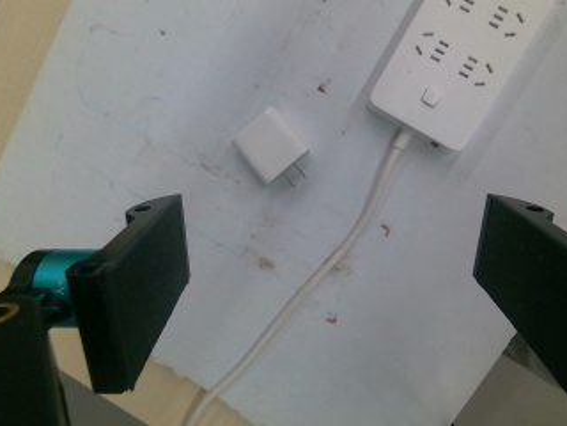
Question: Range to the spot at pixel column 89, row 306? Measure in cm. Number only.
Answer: 7.0

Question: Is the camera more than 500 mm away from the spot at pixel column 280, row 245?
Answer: No.

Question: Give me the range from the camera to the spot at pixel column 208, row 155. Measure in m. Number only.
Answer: 0.355

